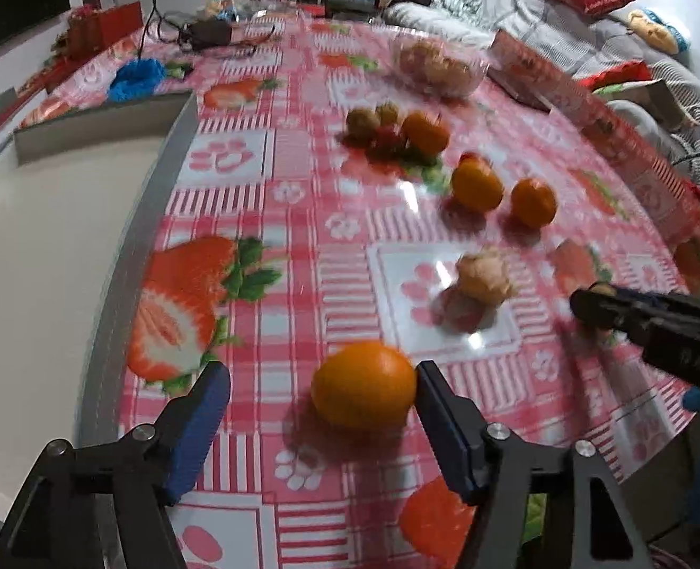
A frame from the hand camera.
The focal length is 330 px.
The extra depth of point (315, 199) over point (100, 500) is 12.6 cm.
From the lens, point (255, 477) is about 10.3 cm away.
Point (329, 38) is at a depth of 43.7 cm.
